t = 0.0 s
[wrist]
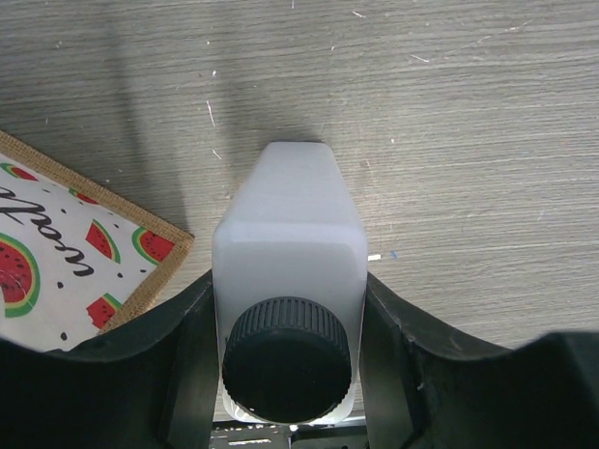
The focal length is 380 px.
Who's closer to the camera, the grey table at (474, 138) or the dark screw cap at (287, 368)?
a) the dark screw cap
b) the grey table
a)
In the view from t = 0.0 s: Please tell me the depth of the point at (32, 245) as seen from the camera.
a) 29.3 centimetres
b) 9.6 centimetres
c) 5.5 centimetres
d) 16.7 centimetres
d)
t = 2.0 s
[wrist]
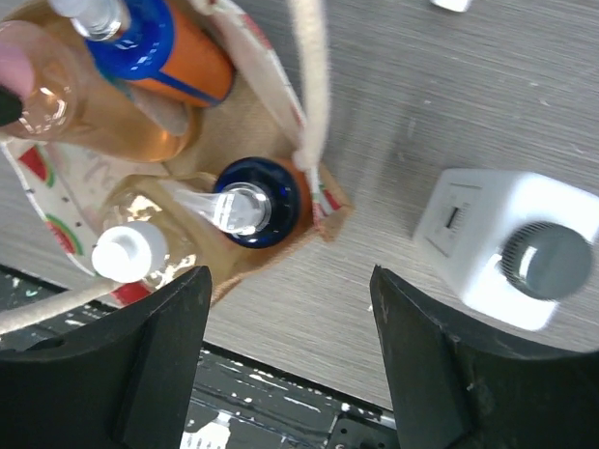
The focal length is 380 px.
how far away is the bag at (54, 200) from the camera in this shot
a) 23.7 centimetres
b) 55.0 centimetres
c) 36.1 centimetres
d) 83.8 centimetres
a)
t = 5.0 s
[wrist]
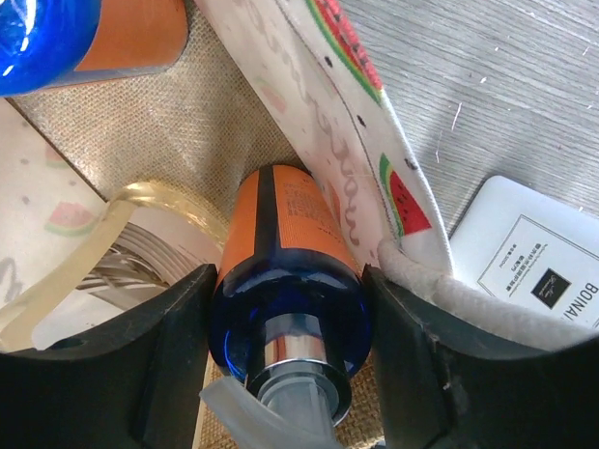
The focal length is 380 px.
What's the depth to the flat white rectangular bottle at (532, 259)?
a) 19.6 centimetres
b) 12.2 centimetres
a)
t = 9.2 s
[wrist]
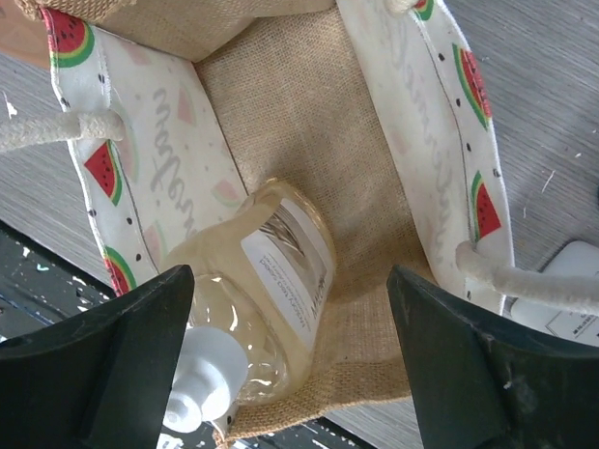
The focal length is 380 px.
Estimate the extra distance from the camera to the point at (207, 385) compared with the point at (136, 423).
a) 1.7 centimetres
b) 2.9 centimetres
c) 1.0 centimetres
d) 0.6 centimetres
b)
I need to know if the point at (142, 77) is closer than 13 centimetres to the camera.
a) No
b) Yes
a)
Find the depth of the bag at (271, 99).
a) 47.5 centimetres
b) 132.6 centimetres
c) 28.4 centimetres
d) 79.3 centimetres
c)
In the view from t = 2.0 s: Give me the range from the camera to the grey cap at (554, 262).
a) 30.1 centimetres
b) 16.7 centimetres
b)
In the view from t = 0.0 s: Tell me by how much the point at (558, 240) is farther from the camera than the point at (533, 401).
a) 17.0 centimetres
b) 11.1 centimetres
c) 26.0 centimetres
c)
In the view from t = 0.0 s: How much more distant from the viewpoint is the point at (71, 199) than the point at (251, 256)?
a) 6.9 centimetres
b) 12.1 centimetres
b)
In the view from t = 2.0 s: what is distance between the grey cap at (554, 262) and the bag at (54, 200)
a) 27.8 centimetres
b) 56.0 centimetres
a)
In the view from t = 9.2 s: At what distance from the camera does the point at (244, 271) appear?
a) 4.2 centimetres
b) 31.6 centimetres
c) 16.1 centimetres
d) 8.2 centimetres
c)
